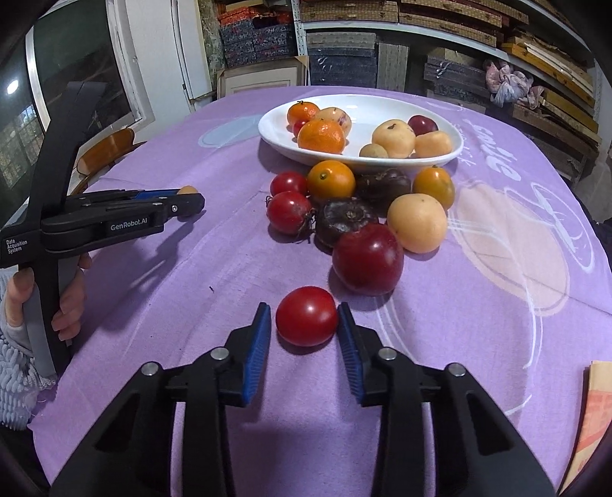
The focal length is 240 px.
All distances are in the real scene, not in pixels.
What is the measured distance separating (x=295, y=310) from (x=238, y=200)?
0.466 feet

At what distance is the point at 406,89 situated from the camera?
1019 millimetres

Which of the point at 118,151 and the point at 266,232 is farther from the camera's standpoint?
the point at 118,151

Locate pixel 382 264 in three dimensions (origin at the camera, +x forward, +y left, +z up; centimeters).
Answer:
(11.2, -4.0, -0.6)

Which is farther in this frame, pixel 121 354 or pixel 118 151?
pixel 118 151

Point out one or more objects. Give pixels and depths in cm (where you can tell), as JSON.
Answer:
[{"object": "plate", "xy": [375, 107], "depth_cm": 32.1}, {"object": "tan fruit", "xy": [188, 189]}, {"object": "red tomato", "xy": [306, 316], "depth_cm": 10.7}]

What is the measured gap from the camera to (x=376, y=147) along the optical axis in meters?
0.19

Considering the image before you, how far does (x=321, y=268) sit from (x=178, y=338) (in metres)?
0.10

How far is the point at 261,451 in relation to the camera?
3.32 inches

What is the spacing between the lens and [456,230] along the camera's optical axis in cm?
16.4

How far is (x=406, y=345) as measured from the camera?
0.374 feet

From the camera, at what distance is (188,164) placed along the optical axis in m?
0.29

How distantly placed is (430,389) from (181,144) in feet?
1.55

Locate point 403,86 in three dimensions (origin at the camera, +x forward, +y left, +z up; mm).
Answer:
(977, -563, 915)

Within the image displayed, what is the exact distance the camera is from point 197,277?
159 millimetres

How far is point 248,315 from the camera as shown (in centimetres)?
13.7

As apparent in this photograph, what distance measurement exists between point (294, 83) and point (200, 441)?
4.785 ft

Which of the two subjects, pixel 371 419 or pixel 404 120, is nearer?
pixel 371 419
